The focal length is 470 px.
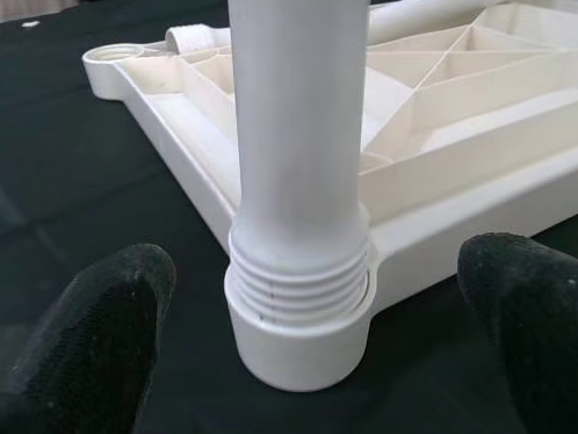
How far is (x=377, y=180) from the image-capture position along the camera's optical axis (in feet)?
0.590

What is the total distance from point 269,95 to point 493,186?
12.8 centimetres

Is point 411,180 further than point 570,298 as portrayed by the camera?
Yes

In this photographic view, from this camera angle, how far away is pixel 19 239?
0.843 feet

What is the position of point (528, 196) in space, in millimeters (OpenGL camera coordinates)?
(102, 9, -207)

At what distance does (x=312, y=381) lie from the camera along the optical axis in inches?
6.80

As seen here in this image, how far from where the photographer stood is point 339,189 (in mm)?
136

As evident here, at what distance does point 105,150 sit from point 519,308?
317mm

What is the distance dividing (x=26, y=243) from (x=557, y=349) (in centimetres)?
25.6

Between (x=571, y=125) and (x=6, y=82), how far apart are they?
1.582 feet

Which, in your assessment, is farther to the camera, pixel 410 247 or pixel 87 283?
pixel 410 247

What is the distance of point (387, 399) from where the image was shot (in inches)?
7.11

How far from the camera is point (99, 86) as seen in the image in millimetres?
403

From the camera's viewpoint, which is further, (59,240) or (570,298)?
(59,240)

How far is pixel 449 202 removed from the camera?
0.197 m

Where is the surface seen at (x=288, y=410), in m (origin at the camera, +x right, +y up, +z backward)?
(-0.001, -0.070, -0.176)

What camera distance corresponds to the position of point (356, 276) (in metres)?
0.155

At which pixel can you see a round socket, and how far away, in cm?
(301, 356), 16.3 cm
